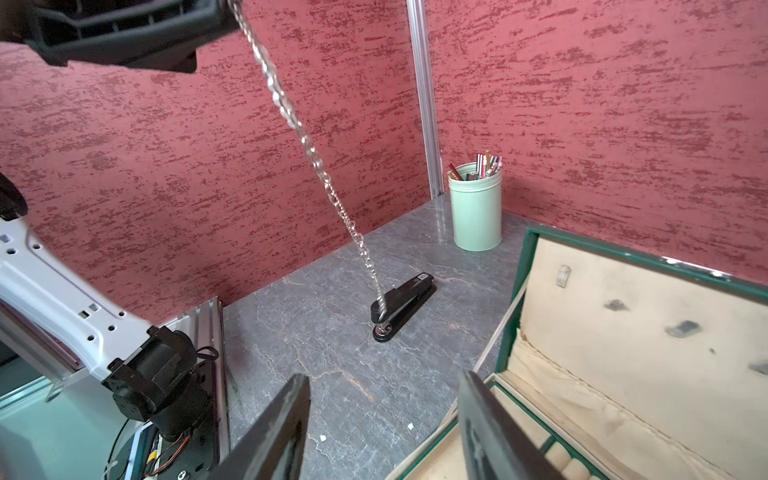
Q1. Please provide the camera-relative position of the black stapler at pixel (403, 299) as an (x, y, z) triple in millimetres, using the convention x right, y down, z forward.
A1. (44, 105, 470)

